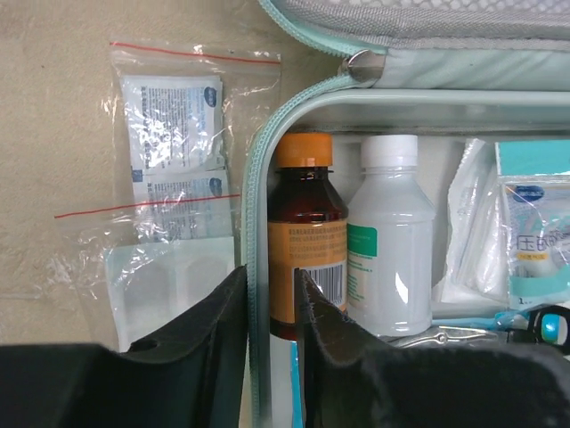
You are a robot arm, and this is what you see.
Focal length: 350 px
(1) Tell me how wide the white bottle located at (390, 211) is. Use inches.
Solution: 1.7in
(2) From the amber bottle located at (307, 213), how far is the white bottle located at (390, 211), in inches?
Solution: 1.6in
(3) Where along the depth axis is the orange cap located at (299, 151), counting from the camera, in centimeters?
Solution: 16.2cm
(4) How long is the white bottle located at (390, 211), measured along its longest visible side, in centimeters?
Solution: 9.8cm
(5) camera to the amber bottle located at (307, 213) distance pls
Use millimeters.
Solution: 159mm
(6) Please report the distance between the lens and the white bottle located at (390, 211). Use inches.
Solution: 6.5in
